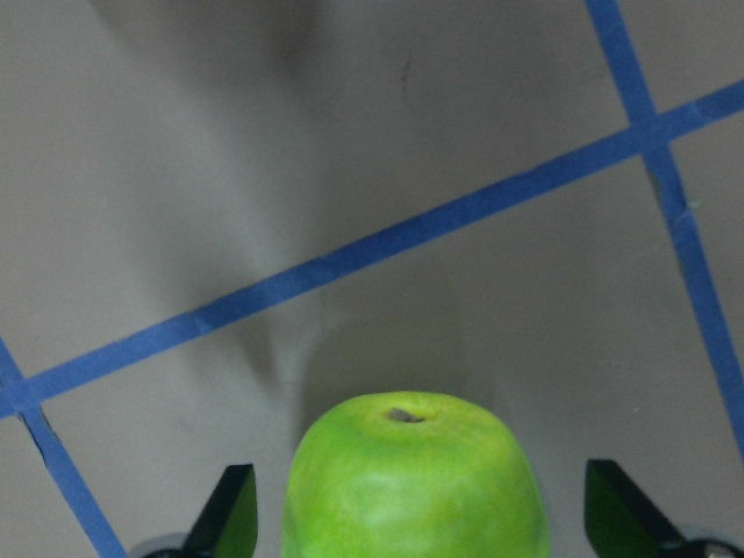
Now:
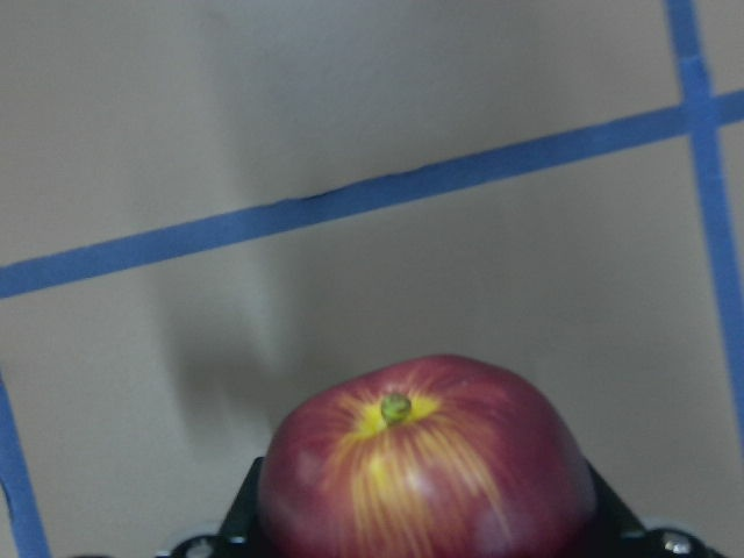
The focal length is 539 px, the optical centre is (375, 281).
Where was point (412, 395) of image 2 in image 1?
moved
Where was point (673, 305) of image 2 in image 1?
out of view
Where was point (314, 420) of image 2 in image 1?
moved
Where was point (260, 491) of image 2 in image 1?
on the gripper
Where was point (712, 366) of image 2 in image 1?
out of view
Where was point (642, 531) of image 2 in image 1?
on the gripper
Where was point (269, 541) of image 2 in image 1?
on the gripper
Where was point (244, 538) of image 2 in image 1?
on the gripper
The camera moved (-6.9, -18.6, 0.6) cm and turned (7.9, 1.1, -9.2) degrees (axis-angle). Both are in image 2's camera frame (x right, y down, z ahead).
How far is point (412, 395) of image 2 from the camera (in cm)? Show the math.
Match in image 1: it moved, so can't triangulate
Depth ≈ 13.9 cm
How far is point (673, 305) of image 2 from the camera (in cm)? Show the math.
Match in image 1: out of view, so can't triangulate
Depth ≈ 17.9 cm
